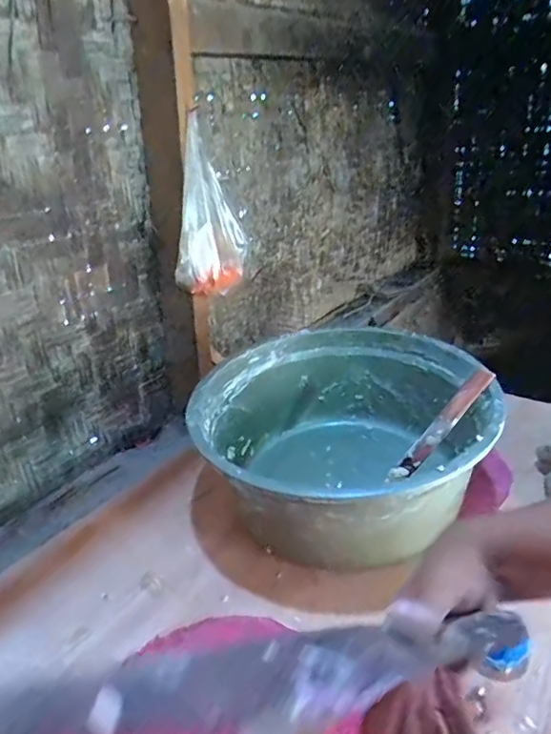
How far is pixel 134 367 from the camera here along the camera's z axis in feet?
3.594

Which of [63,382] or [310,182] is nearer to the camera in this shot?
[63,382]

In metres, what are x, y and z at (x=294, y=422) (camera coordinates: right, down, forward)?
(0.033, 0.100, 0.956)

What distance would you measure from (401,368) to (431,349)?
6.7 centimetres

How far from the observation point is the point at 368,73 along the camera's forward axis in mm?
1595

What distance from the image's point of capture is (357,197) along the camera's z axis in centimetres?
168.3

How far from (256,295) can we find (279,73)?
523mm

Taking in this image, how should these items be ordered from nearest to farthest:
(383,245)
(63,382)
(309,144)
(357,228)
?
(63,382) → (309,144) → (357,228) → (383,245)

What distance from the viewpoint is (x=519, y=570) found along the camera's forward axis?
1.133ft

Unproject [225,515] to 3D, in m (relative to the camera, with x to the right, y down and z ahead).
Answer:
(-0.067, 0.198, 0.715)

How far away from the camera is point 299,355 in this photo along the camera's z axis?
91.3 cm

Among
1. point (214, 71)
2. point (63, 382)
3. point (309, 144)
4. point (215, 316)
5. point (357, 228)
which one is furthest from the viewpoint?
point (357, 228)

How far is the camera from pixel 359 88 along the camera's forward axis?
1.521 m

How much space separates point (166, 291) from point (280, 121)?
546 mm

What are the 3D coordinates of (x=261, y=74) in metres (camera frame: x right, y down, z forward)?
(-0.032, -0.672, 1.228)

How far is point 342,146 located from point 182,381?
2.904 ft

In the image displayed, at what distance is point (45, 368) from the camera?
94.0 centimetres

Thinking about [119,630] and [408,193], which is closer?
[119,630]

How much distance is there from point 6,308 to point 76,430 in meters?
0.278

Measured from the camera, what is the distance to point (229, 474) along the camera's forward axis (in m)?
0.618

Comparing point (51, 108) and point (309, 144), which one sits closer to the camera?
point (51, 108)

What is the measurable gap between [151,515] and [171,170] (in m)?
0.627

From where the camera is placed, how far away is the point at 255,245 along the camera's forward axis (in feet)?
4.338
